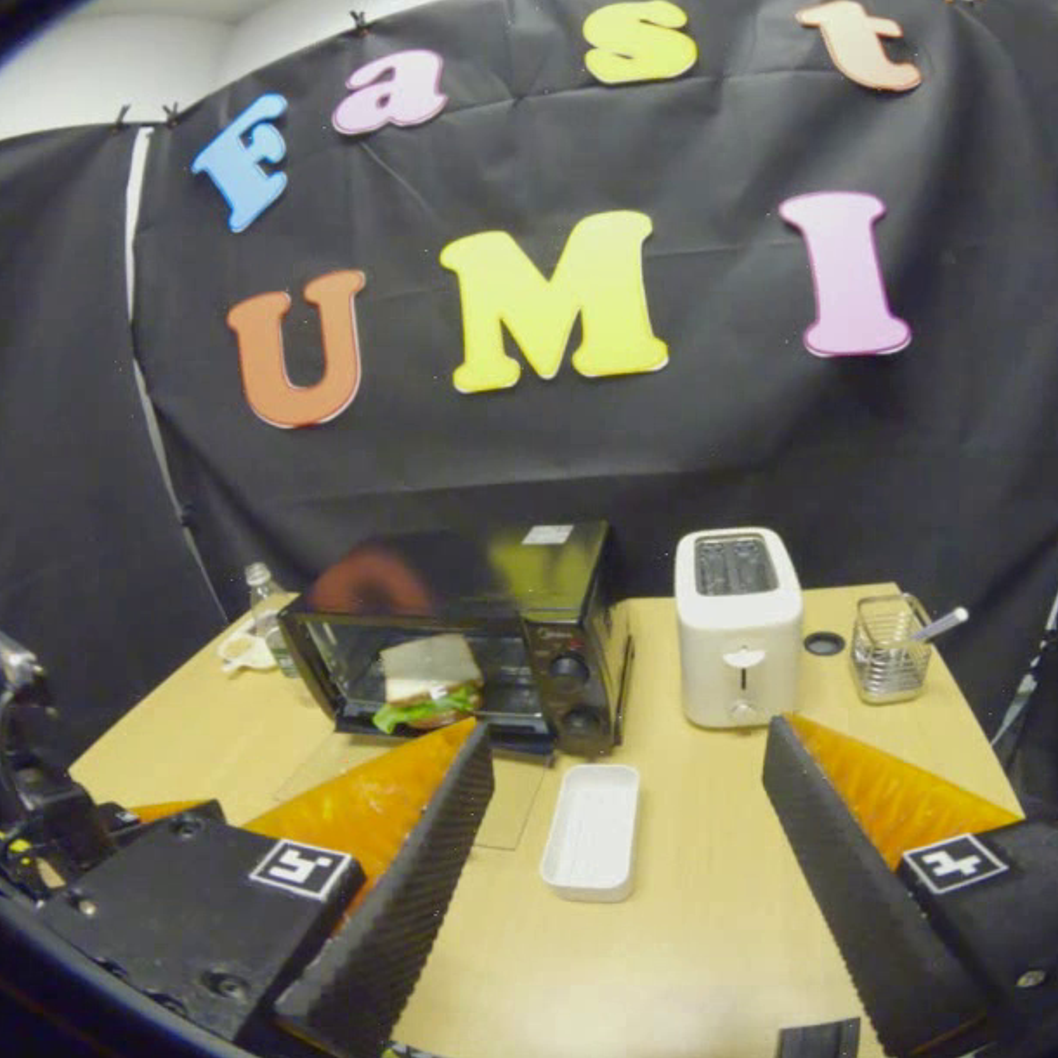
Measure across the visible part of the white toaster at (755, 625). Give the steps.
Real size ~ 10.8 cm
Edge pixels: (679, 631), (800, 623)
Size in pixels = sqrt((800 - 679)**2 + (631 - 623)**2) = 121 px
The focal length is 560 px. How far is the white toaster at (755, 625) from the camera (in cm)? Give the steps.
Depth = focal length * real size / size in pixels = 560 * 10.8 / 121 = 50.0 cm
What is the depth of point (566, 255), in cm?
79.5
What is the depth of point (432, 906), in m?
0.077
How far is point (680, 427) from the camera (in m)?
0.838
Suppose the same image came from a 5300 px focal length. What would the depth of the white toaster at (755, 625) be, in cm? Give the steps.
Depth = focal length * real size / size in pixels = 5300 * 10.8 / 121 = 473.1 cm
